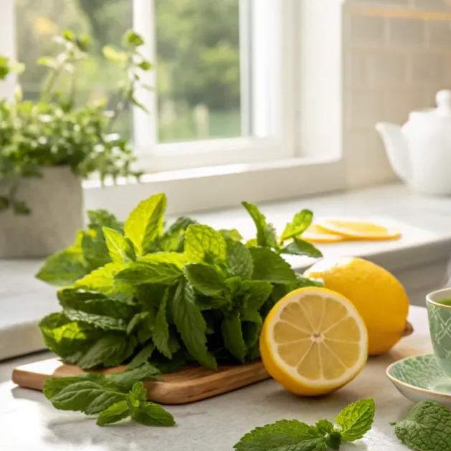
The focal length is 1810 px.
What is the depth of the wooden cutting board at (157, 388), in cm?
111.8
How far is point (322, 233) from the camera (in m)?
1.655
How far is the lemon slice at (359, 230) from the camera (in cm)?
167.3
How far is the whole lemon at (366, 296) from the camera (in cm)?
118.3
